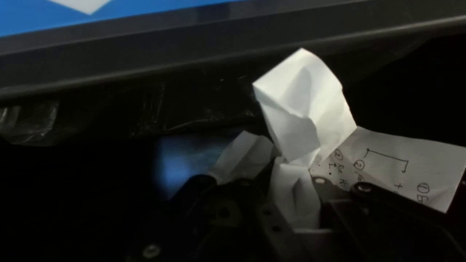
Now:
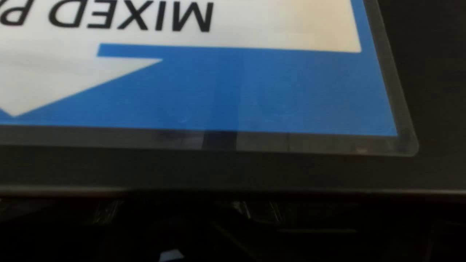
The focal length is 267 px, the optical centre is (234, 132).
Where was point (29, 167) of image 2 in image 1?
[110, 56]
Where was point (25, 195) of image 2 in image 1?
[115, 80]
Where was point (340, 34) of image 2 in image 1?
out of view
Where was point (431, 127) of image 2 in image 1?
out of view
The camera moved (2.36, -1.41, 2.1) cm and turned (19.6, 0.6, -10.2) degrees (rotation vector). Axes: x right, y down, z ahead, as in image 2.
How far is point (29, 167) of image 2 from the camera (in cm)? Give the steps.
In image 1: (110, 56)
Lens distortion: small
With the camera's turn undone = (110, 56) rotated by (-19.6, -0.6, 10.2) degrees = (120, 129)
Disparity in x = 120 - 29 = 91 px
Pixels from centre = 120 - 234 = -114 px
Depth = (focal length * move right - pixels from centre * move ahead) / disparity = (267 * 2.36 - (-114) * 2.1) / 91 = (630.12 - (-239.4)) / 91 = 869.52 / 91 = 9.6 cm
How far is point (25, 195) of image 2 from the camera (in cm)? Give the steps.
In image 1: (115, 80)
Lens distortion: small
With the camera's turn undone = (115, 80) rotated by (-19.6, -0.6, 10.2) degrees = (117, 151)
Disparity in x = 117 - 25 = 92 px
Pixels from centre = 117 - 234 = -117 px
Depth = (focal length * move right - pixels from centre * move ahead) / disparity = (267 * 2.36 - (-117) * 2.1) / 92 = (630.12 - (-245.7)) / 92 = 875.82 / 92 = 9.5 cm
